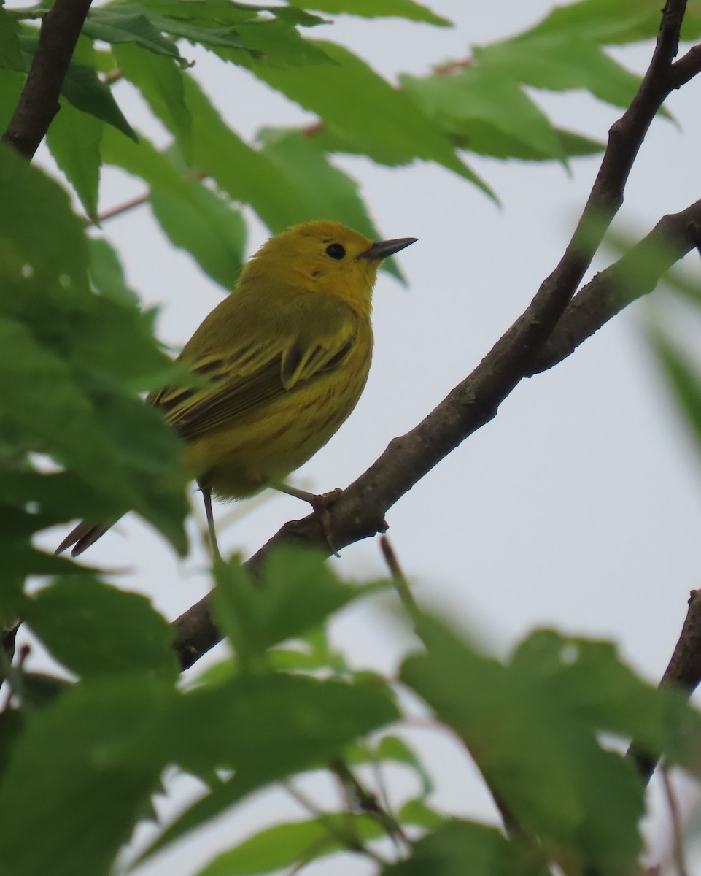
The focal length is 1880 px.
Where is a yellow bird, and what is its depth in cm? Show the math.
Position in the image: (275, 365)
Edge pixels: (75, 555), (359, 233)
Apparent size = √((359 − 75)² + (555 − 233)²) = 429 px
Actual size ≈ 10.3 cm
Distance = focal length × actual size / apparent size = 1880 × 10.3 / 429 = 45.1 cm
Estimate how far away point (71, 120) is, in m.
0.28
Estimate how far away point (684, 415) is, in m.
0.18
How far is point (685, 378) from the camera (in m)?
0.17
